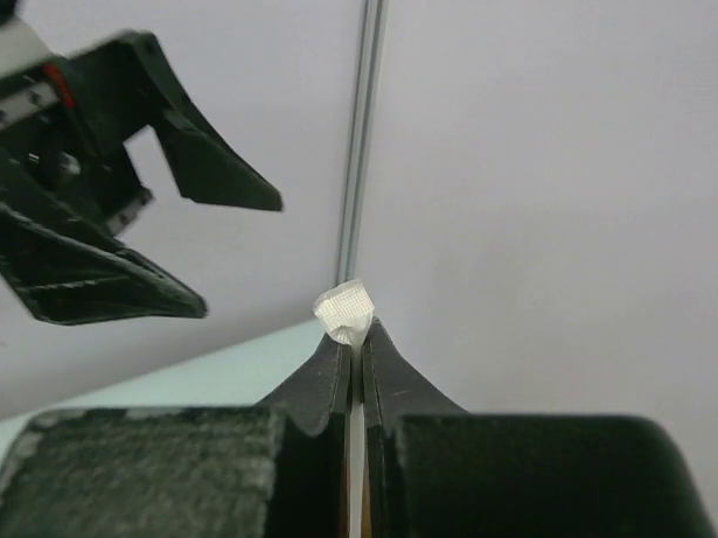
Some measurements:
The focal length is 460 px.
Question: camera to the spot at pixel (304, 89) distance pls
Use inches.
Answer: 28.7 inches.

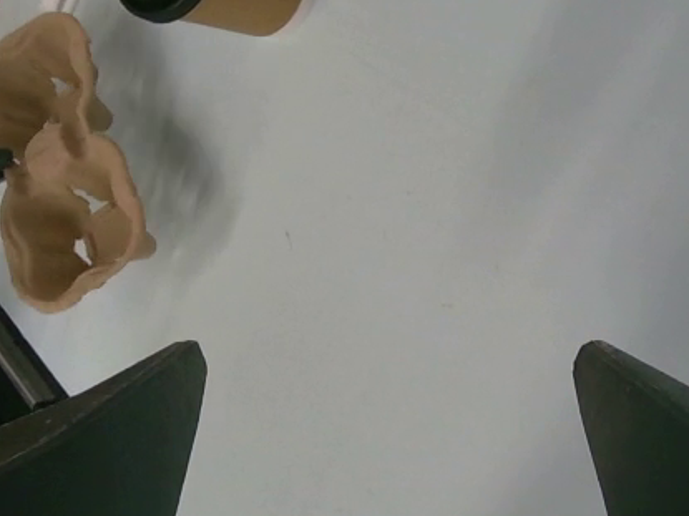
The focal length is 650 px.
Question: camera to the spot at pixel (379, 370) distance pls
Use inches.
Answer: 14.8 inches.

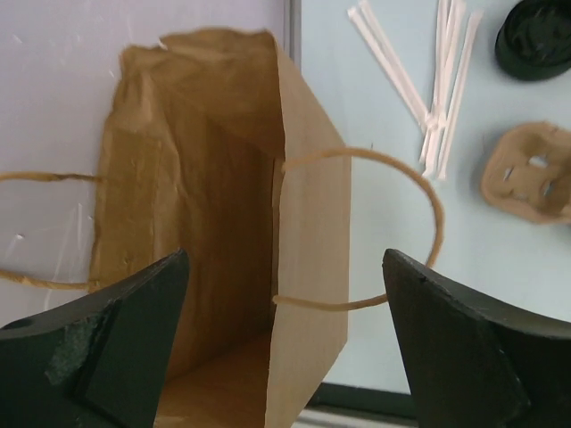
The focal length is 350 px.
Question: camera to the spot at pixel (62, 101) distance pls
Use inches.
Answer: 9.2 inches.

